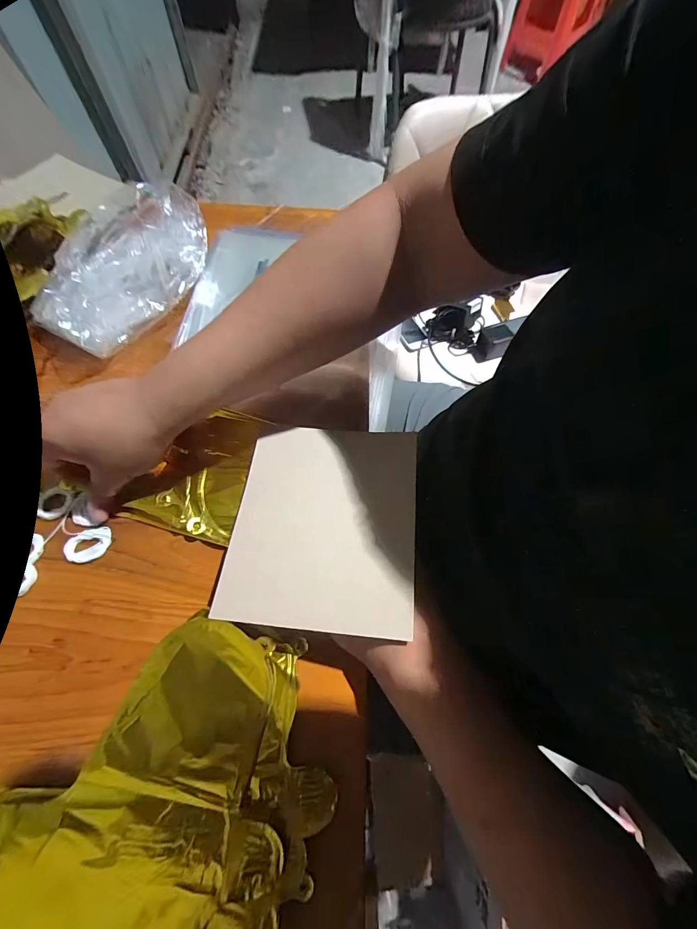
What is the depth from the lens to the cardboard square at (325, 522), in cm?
32.3
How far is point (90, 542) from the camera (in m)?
0.328
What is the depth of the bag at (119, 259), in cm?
40.4
